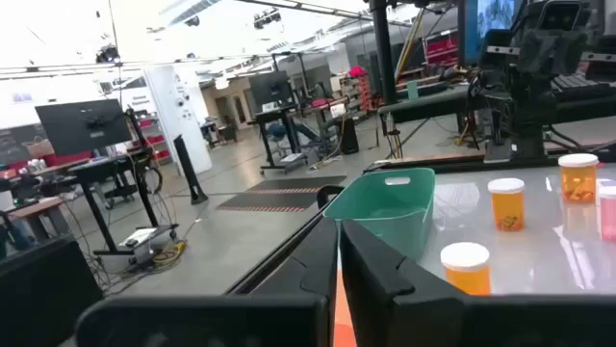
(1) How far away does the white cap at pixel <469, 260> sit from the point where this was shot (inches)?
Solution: 12.4 inches.
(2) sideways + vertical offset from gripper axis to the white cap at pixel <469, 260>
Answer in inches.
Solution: 5.9 inches right / 5.2 inches down.
